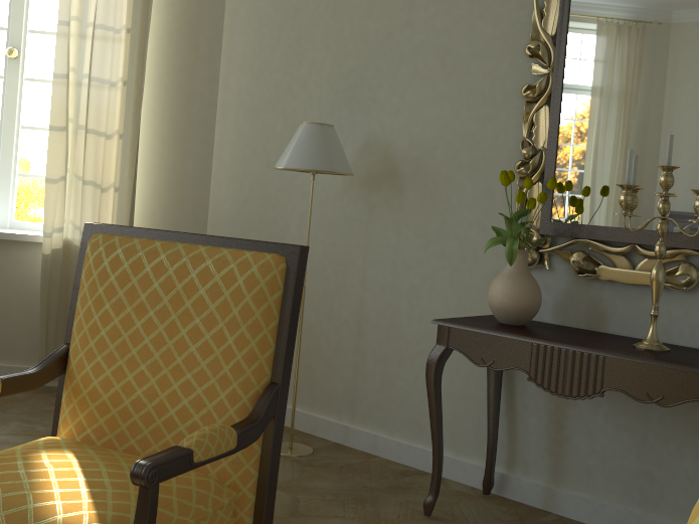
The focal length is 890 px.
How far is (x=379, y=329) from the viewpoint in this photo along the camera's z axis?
4329 mm

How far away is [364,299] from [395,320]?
214 millimetres

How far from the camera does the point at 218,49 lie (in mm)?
5090

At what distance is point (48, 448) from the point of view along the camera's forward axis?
2069 mm

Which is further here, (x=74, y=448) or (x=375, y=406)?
(x=375, y=406)

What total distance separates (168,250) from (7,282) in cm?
325

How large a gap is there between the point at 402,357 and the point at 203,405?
2.20 m

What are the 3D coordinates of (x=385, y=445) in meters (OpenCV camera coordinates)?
(0.17, 0.87, 4.28)

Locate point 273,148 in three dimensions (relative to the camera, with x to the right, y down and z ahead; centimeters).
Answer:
(-41, -62, 481)

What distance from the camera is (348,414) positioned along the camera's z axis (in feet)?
14.6

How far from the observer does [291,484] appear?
3.78 meters

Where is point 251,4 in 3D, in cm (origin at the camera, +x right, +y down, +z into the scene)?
(-55, -144, 493)

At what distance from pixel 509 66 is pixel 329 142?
87cm

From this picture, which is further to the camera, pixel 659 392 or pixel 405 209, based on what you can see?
pixel 405 209

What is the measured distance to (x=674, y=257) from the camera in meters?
3.37

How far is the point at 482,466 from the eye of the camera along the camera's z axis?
12.9 feet

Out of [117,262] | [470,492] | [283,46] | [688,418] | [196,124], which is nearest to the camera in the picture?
[117,262]

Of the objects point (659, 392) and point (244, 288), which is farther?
point (659, 392)

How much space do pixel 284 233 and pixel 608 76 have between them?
1946 millimetres

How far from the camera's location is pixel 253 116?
4.91m

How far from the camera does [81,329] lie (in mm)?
2303

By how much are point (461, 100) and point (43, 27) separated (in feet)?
9.10

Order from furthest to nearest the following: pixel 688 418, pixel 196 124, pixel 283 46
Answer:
pixel 196 124, pixel 283 46, pixel 688 418
